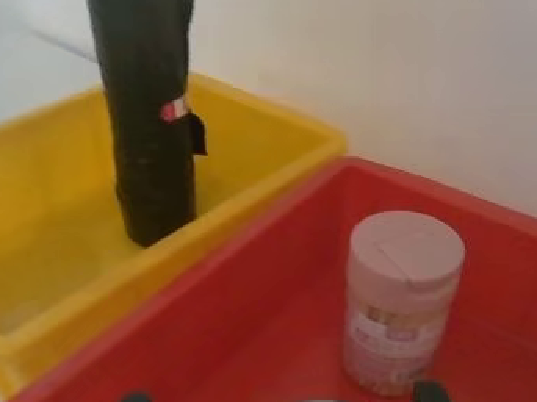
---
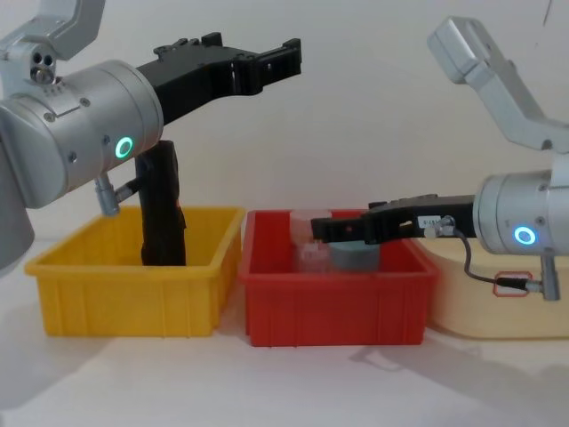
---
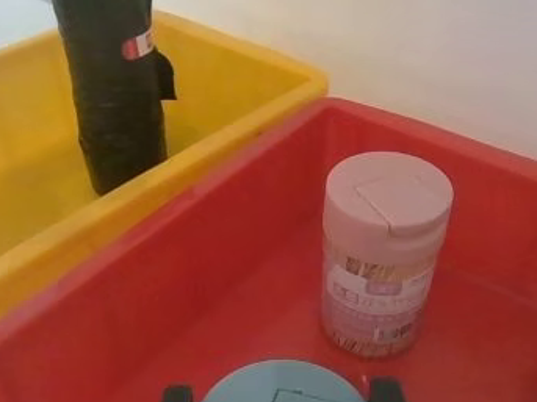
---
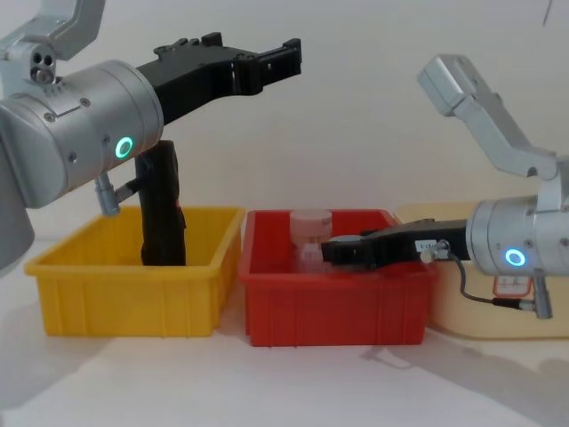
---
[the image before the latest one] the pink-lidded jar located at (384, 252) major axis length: 8.9 centimetres
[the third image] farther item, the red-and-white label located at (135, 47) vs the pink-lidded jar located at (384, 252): the red-and-white label
